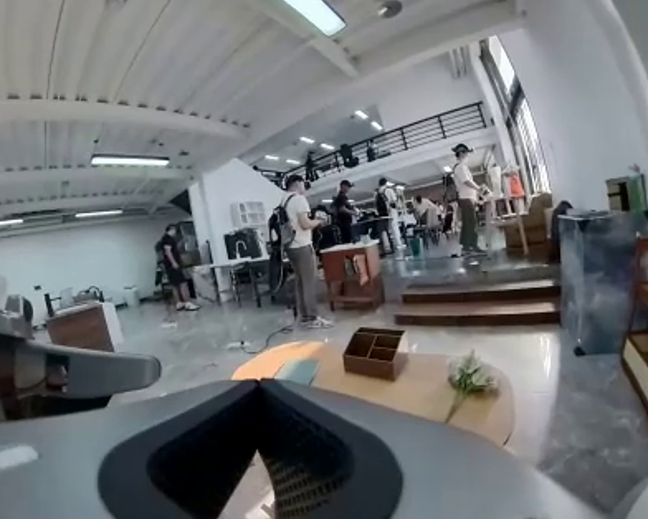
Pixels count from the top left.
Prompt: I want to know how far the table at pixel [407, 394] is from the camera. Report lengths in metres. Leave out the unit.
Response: 0.718

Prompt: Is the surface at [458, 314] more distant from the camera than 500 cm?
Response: No.

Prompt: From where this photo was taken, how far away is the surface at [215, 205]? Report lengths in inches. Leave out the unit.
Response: 175.4

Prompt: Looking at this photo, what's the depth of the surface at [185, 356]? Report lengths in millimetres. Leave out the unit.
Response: 2126

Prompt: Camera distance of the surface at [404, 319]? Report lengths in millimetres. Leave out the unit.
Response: 2328

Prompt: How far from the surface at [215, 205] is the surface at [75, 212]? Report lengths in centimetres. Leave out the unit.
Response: 295.7

